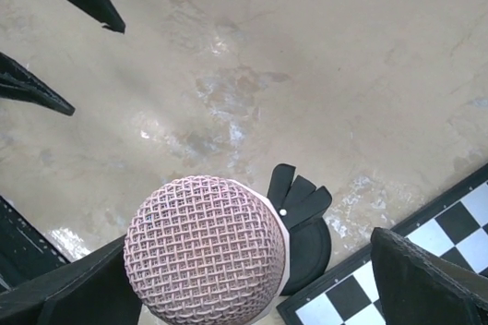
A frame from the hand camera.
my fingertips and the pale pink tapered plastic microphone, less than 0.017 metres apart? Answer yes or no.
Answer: no
